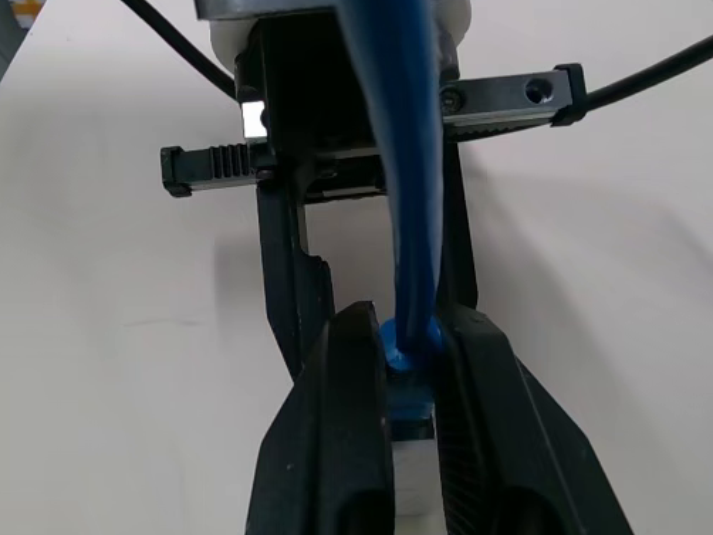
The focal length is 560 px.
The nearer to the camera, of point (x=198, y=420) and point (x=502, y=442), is point (x=502, y=442).
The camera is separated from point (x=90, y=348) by 17.1 centimetres.
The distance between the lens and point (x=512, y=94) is 12.0 centimetres.
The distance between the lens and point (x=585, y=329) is 17.6 centimetres.
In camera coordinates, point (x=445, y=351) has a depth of 7.9 centimetres.
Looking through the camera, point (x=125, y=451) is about 15.1 centimetres away.
